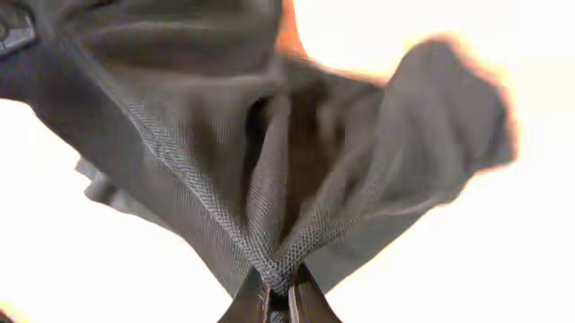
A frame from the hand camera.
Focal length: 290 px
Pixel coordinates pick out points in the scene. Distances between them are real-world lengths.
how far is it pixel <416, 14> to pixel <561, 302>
Close to 29.1 cm.

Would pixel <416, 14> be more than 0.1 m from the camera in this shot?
Yes

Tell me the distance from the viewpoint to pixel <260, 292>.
Approximately 6.6 cm.

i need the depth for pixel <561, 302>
Maybe 24.0 cm.

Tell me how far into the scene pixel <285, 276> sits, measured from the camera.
Pixel <285, 276> sits about 7.5 cm away.

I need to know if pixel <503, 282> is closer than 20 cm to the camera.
No

